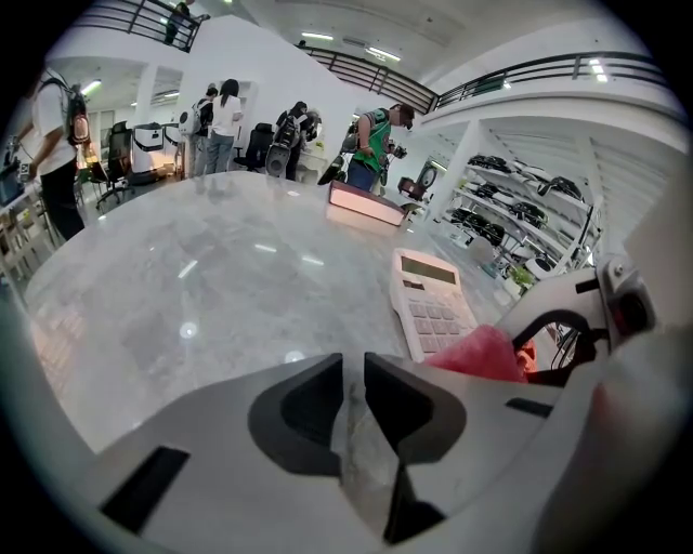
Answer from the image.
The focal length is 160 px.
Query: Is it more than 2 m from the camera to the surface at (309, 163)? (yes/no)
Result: yes
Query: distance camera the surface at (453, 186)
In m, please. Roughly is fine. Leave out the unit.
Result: 2.1
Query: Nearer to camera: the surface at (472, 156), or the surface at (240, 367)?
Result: surface at (240, 367)
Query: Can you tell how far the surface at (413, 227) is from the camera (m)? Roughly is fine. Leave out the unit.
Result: 0.6
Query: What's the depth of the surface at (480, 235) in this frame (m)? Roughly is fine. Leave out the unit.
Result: 1.6
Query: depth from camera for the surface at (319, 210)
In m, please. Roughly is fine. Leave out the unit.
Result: 0.3
